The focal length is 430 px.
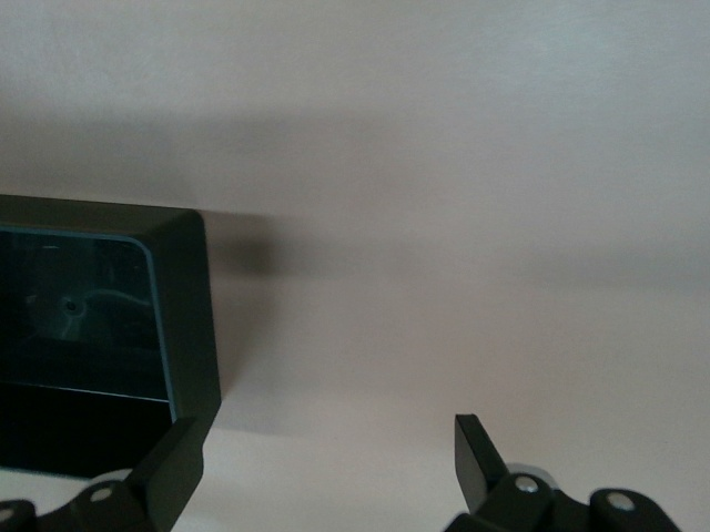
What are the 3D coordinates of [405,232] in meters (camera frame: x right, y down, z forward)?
(0.041, -0.031, 0.370)

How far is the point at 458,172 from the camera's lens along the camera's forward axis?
34.5cm

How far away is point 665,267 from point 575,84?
171mm

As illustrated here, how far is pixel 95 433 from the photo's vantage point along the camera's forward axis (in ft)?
1.355

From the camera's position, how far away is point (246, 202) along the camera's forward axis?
1.234 ft

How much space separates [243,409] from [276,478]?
0.105m

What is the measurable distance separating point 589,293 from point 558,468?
8.10 inches

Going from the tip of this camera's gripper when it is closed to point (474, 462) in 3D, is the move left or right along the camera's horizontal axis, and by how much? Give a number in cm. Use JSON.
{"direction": "right", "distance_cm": 4.4}

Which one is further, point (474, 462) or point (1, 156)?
point (1, 156)

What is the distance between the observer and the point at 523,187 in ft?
1.125

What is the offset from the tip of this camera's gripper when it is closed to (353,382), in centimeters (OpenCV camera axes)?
(0.6, 5.8, 27.4)

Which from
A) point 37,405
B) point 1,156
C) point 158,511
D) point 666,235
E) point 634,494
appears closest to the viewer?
point 634,494

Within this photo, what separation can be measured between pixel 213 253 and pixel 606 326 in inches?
14.21

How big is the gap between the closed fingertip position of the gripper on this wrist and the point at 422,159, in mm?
241

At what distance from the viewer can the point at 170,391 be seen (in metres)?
0.320

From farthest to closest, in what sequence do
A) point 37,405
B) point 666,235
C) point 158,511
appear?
point 37,405 > point 666,235 > point 158,511

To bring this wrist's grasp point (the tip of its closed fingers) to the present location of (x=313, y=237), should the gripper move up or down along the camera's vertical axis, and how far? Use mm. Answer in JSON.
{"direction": "up", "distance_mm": 86}

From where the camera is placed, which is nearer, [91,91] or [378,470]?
[91,91]

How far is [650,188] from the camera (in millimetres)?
331

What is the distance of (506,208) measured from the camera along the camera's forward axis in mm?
351

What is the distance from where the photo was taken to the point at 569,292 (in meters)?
0.372

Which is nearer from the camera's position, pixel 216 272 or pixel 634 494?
pixel 634 494

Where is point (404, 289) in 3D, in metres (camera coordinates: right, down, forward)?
(0.042, 0.020, 0.391)

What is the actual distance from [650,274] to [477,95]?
210mm

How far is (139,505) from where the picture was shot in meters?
0.103

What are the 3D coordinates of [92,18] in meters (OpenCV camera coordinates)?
(-0.207, -0.195, 0.332)

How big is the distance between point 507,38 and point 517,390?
310 millimetres
